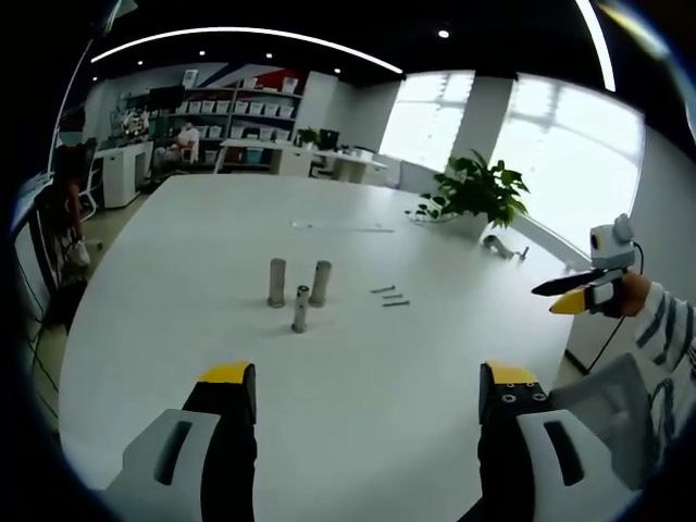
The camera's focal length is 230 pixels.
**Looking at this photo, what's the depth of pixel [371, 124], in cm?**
421.9 centimetres

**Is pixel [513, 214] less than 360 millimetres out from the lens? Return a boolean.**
false

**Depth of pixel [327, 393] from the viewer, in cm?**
20.7 centimetres

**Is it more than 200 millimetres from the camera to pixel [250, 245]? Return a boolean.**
true

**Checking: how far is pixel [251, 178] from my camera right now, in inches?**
32.7 inches

